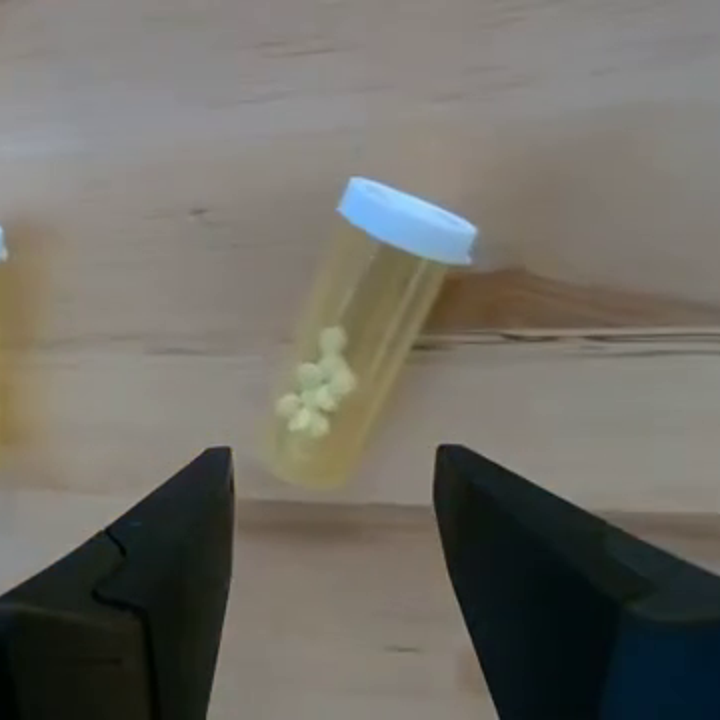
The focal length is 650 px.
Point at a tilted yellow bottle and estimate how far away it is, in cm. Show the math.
Location: (355, 341)
Opposite edges: (320, 486), (417, 196)
Apparent size = sqrt((417 - 320)^2 + (486 - 196)^2) = 306 px
True size: about 7.3 cm
Depth = focal length * true size / apparent size = 650 * 7.3 / 306 = 15.5 cm
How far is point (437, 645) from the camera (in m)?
0.171
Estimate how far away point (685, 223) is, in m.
0.129
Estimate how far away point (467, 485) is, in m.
0.090
